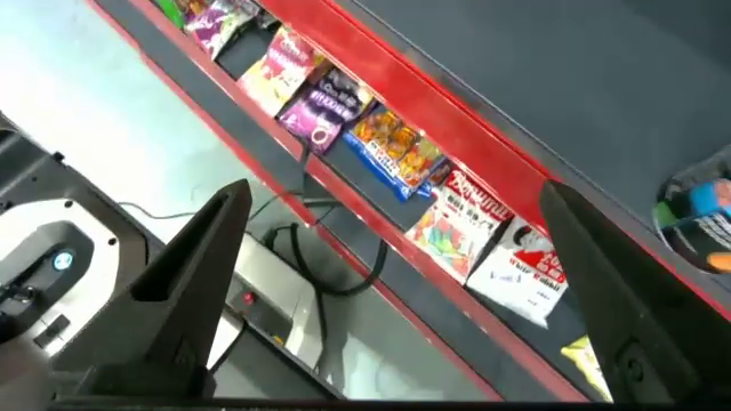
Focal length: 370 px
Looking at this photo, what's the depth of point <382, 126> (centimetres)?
~67.3 centimetres
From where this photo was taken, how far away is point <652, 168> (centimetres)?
~23.6 centimetres
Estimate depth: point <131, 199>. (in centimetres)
~123.1 centimetres
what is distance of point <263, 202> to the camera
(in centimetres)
~117.6 centimetres
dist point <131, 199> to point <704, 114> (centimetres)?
~139.9 centimetres
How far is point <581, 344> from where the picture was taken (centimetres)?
~59.4 centimetres
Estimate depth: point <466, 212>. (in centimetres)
~62.7 centimetres
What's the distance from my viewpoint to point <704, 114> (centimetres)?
~25.1 centimetres
